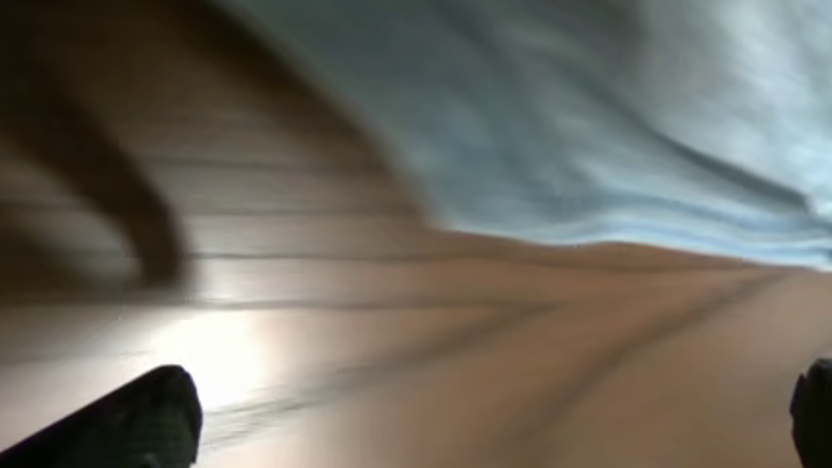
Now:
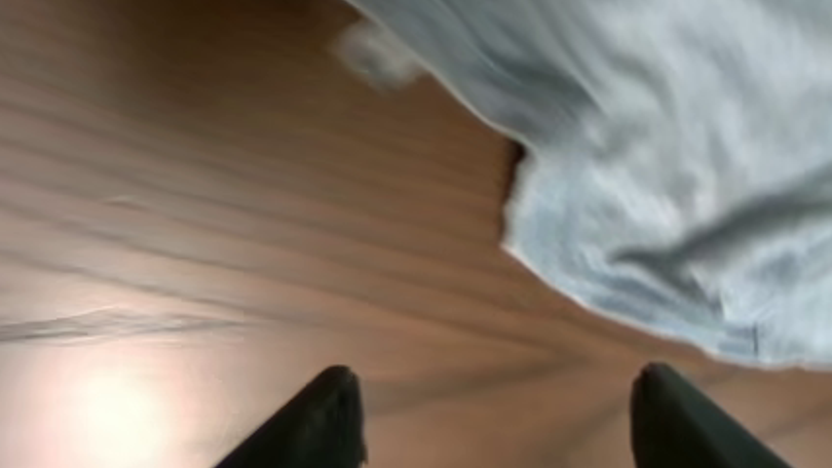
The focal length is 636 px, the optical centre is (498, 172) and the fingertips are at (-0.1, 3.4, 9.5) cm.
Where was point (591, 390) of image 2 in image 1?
[557, 343]
